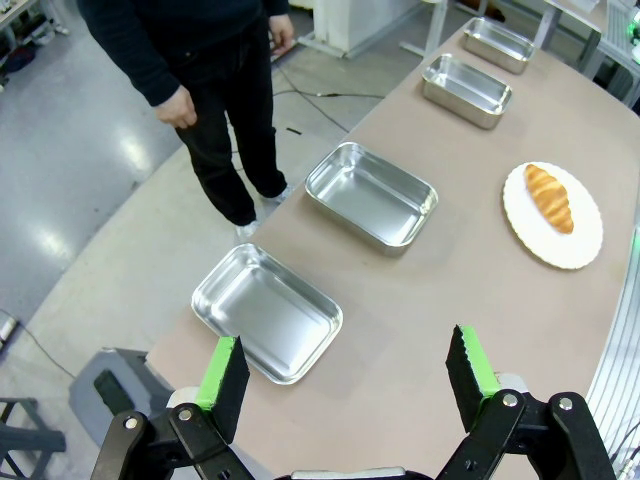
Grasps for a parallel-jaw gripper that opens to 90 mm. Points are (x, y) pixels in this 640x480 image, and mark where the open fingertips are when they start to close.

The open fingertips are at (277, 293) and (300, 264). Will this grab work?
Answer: Yes

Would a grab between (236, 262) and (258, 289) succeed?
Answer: No

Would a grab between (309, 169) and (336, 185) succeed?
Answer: Yes

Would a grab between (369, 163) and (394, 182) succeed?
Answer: No

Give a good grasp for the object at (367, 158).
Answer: [[401, 232], [420, 248]]

